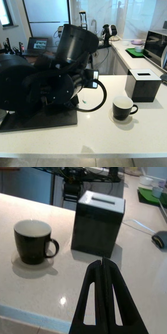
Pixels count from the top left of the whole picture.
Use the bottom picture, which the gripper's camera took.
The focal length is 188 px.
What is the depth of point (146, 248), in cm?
64.1
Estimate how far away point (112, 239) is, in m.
0.532
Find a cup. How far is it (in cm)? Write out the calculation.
Location: (33, 241)
Opposite edges: (24, 220), (44, 260)
Size in the image = √((44 - 24)² + (260 - 220)²) = 45 px
Actual size ≈ 11.2 cm
Depth = focal length · actual size / size in the image = 188 · 11.2 / 45 = 46.8 cm
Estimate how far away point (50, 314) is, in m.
0.381
